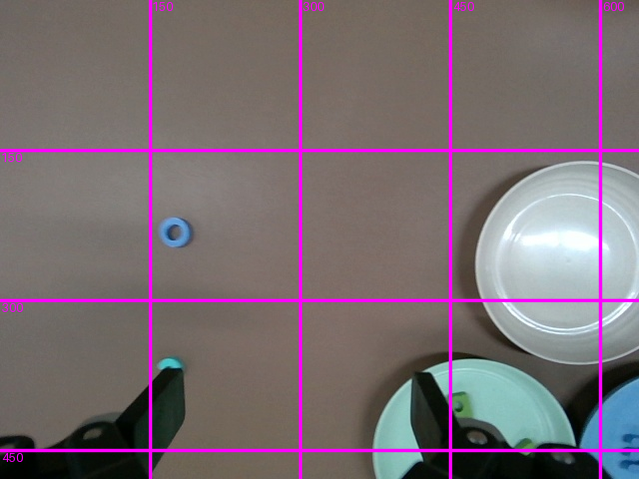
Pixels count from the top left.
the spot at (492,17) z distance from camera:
39.3cm.
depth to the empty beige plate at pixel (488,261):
38.9cm.
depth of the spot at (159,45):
42.3cm.
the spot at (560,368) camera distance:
40.0cm.
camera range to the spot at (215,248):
42.6cm.
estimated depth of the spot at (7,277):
44.9cm.
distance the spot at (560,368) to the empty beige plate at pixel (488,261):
13.9cm.
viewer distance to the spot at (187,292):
43.1cm.
